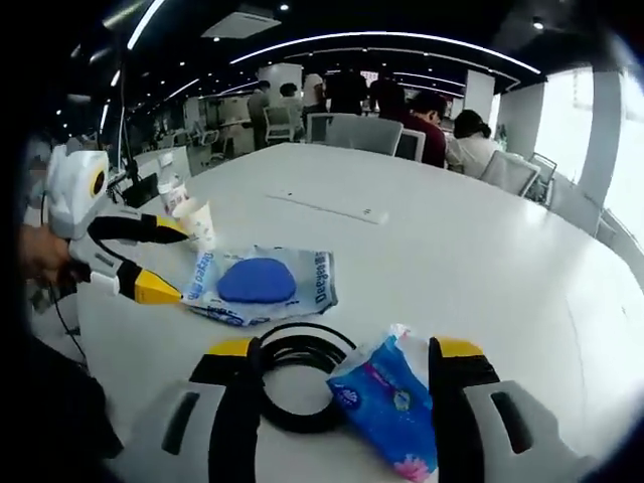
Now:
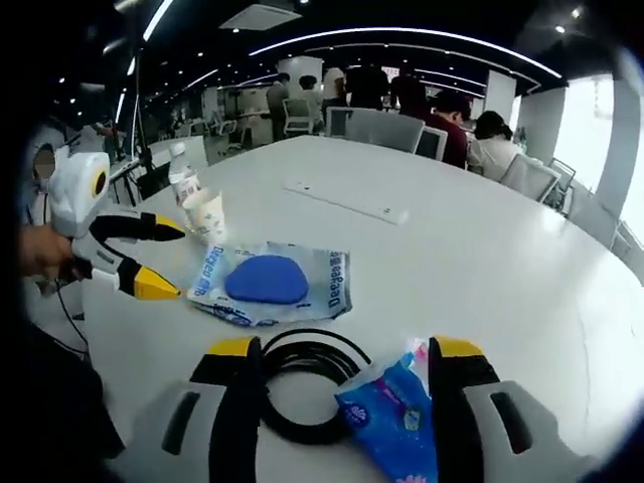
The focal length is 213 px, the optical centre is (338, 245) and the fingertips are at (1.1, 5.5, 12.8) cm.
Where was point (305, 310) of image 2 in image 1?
[294, 307]
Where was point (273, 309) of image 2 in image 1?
[264, 308]
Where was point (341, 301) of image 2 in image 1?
[327, 296]
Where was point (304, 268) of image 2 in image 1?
[291, 268]
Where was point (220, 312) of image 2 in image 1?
[214, 313]
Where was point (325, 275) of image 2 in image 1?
[311, 273]
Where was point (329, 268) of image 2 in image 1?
[314, 266]
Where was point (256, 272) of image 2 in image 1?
[245, 274]
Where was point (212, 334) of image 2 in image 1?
[208, 335]
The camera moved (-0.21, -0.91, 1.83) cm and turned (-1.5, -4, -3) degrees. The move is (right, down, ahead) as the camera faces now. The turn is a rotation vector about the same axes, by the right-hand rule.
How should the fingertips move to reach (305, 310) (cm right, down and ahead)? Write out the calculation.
In image 1: (294, 307)
Lens distortion: small
Corrected for the turn = (294, 307) rotated by (1.5, 4, 3) degrees = (307, 298)
Disparity in y = 298 - 310 = -12 px
Pixels from centre = 298 - 245 = 53 px
Depth = (focal length * move down - pixels from centre * move ahead) / disparity = (213 * (-0.91) - 53 * 1.83) / (-12) = (-193.83 - 96.99) / (-12) = -290.82 / (-12) = 24.2 cm
Right of the camera ~ -3.9 cm
Down from the camera ~ 7.7 cm
Offset = (right, down, depth) - fingertips = (-3.9, 7.7, 24.2) - (1.1, 5.5, 12.8) = (-5.0, 2.2, 11.4) cm
If I closed now, would that point be between the fingertips? no
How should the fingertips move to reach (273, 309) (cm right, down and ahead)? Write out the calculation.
In image 1: (264, 308)
Lens distortion: small
Corrected for the turn = (264, 308) rotated by (1.5, 4, 3) degrees = (278, 297)
Disparity in y = 297 - 309 = -12 px
Pixels from centre = 297 - 245 = 52 px
Depth = (focal length * move down - pixels from centre * move ahead) / disparity = (213 * (-0.91) - 52 * 1.83) / (-12) = (-193.83 - 95.16) / (-12) = -288.99 / (-12) = 24.1 cm
Right of the camera ~ -7.9 cm
Down from the camera ~ 7.7 cm
Offset = (right, down, depth) - fingertips = (-7.9, 7.7, 24.1) - (1.1, 5.5, 12.8) = (-9.0, 2.2, 11.3) cm
If I closed now, would that point be between the fingertips? no
